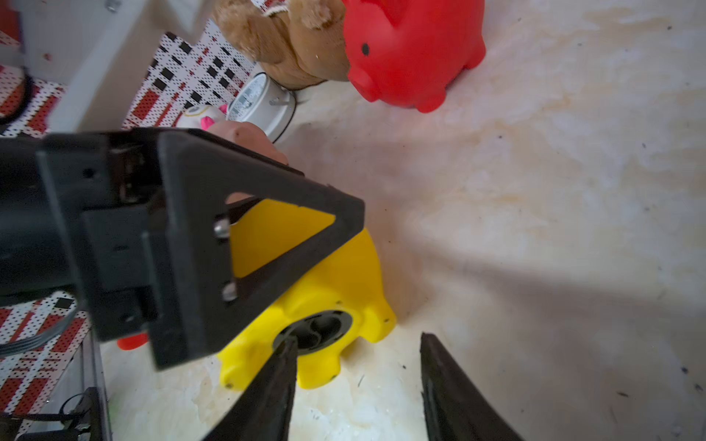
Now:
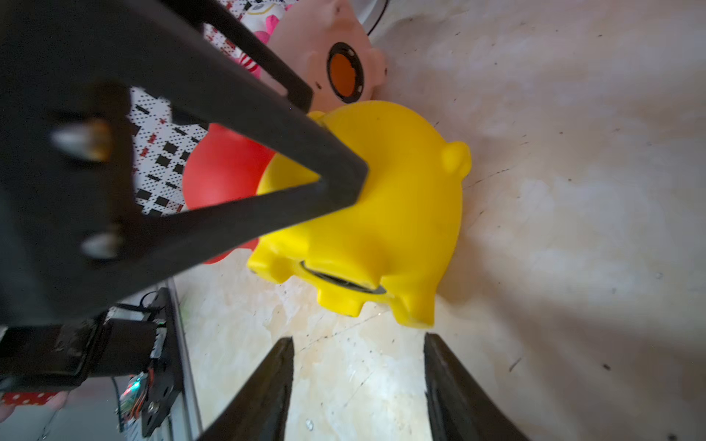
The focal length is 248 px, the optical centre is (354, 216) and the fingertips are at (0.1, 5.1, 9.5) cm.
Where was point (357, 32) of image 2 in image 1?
[260, 143]
